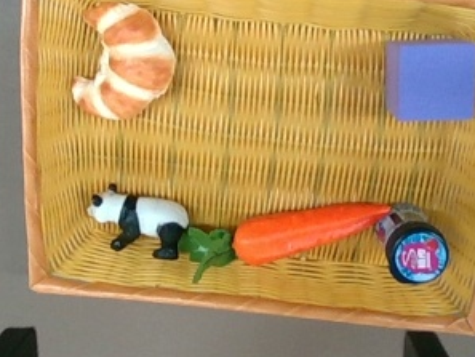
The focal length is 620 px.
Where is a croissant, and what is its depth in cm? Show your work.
Position in the image: (138, 58)
Edge pixels: (116, 118), (136, 6)
Size in the image = √((136 - 116)² + (118 - 6)²) = 114 px
Physical size ≈ 9.4 cm
Distance = focal length × physical size / size in the image = 620 × 9.4 / 114 = 51.1 cm
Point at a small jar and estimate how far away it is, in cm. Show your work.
Position in the image: (416, 245)
Edge pixels: (385, 253), (440, 232)
Size in the image = √((440 - 385)² + (253 - 232)²) = 59 px
Physical size ≈ 4.7 cm
Distance = focal length × physical size / size in the image = 620 × 4.7 / 59 = 49.4 cm
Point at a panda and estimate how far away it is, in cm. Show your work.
Position in the image: (143, 215)
Edge pixels: (88, 209), (181, 236)
Size in the image = √((181 - 88)² + (236 - 209)²) = 97 px
Physical size ≈ 8.7 cm
Distance = focal length × physical size / size in the image = 620 × 8.7 / 97 = 55.6 cm
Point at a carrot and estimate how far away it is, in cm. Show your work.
Position in the image: (280, 234)
Edge pixels: (233, 246), (390, 207)
Size in the image = √((390 - 233)² + (246 - 207)²) = 162 px
Physical size ≈ 14.3 cm
Distance = focal length × physical size / size in the image = 620 × 14.3 / 162 = 54.7 cm
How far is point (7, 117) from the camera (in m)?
0.57
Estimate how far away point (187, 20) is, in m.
0.54
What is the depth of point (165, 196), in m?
0.57
